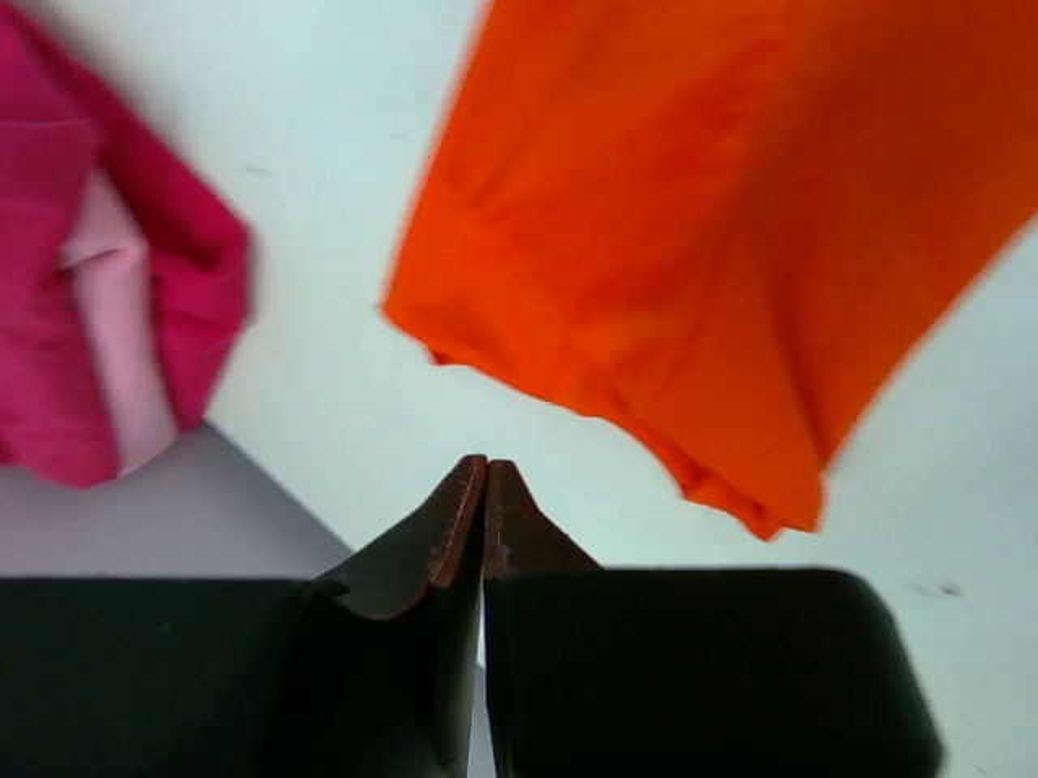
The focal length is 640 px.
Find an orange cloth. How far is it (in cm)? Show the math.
Location: (698, 214)
Edge pixels: (480, 39), (953, 299)
Size in the image = sqrt((953 - 480)**2 + (299 - 39)**2) = 540 px
Physical size ~ 19.2 cm
Distance = focal length * physical size / size in the image = 640 * 19.2 / 540 = 22.8 cm
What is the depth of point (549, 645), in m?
0.03
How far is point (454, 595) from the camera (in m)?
0.07
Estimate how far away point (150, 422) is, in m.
0.39
